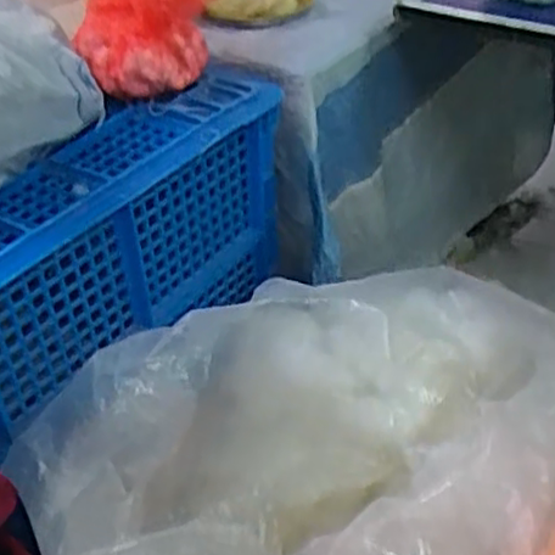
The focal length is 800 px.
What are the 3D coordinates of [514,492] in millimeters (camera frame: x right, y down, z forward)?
(172, 157, 600)

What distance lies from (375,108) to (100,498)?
21.64 inches

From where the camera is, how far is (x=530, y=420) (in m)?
0.617

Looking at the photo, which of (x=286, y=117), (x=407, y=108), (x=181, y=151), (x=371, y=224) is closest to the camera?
(x=181, y=151)

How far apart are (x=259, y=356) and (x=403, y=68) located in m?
0.420

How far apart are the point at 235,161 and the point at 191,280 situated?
0.120 meters

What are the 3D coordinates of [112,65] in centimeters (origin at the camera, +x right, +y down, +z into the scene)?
(-14.9, -19.2, 71.9)

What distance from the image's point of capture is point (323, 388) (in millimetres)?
712

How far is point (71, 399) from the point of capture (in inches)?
23.19

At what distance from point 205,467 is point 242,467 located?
0.034m

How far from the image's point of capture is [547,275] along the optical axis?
137.3cm

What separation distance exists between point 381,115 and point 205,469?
1.525 ft

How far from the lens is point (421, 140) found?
1.048 m

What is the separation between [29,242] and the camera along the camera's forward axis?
596 mm

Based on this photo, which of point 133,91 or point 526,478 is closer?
point 526,478

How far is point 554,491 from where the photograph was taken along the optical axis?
1.947 ft

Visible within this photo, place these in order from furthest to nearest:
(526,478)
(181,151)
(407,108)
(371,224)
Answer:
(407,108) → (371,224) → (181,151) → (526,478)

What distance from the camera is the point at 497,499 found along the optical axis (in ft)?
1.966

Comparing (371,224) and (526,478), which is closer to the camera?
(526,478)

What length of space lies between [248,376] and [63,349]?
166 mm

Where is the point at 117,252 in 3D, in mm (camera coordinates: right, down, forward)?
(-133, -21, 662)

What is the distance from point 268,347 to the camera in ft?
2.314

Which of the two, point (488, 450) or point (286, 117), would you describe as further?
point (286, 117)
